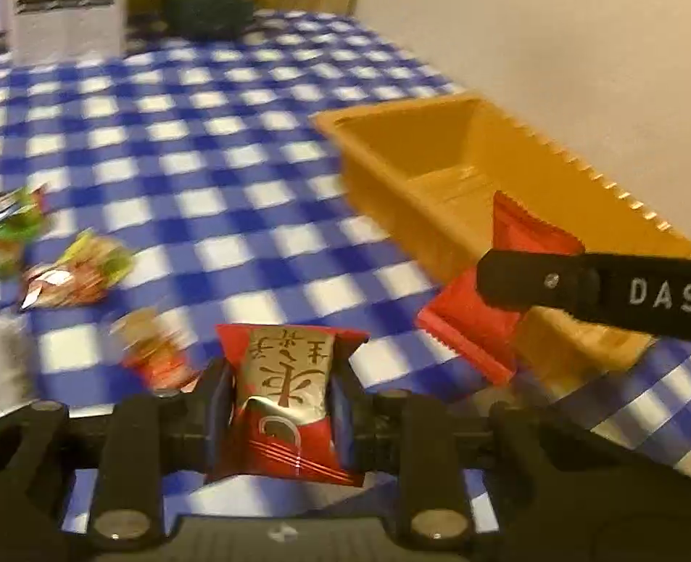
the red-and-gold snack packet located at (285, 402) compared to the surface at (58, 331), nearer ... the red-and-gold snack packet located at (285, 402)
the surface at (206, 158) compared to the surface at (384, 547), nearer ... the surface at (384, 547)
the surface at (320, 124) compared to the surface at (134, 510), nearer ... the surface at (134, 510)
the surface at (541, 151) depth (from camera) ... 45.0 centimetres
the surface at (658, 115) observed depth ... 45.1 centimetres
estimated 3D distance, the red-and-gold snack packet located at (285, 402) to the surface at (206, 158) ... 32.7 centimetres
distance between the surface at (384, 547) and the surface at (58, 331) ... 26.1 centimetres
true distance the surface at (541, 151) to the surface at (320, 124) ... 21.0 centimetres
